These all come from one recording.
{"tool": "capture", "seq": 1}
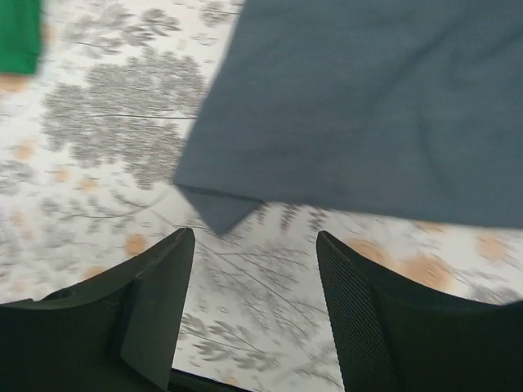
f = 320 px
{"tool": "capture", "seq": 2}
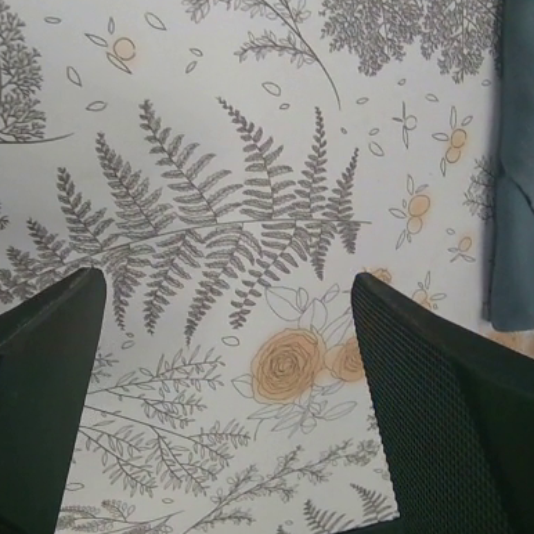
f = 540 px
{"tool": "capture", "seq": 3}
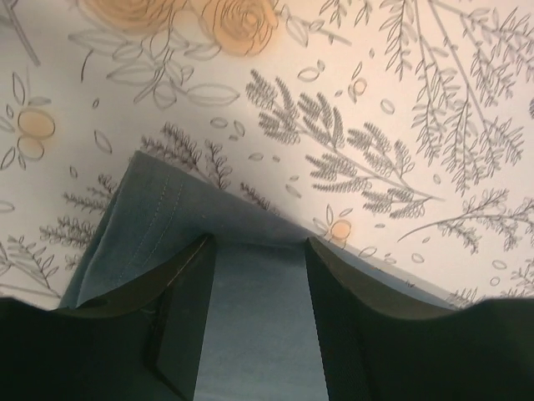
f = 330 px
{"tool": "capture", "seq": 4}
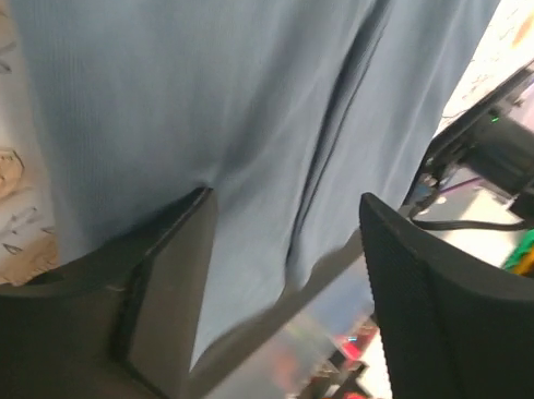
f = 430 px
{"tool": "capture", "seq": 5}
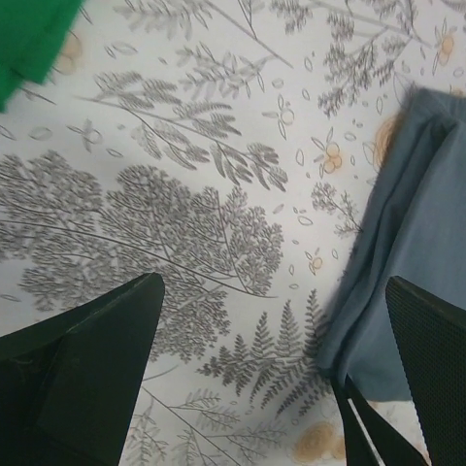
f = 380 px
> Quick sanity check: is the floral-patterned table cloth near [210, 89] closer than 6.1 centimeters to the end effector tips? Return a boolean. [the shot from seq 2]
False
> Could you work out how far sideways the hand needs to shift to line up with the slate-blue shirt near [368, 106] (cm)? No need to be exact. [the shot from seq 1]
Right 7 centimeters.
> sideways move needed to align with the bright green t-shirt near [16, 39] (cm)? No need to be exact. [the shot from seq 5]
Left 9 centimeters.
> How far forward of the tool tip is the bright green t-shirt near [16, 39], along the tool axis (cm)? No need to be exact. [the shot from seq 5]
5 centimeters.
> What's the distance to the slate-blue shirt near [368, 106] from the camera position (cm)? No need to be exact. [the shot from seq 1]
20 centimeters.
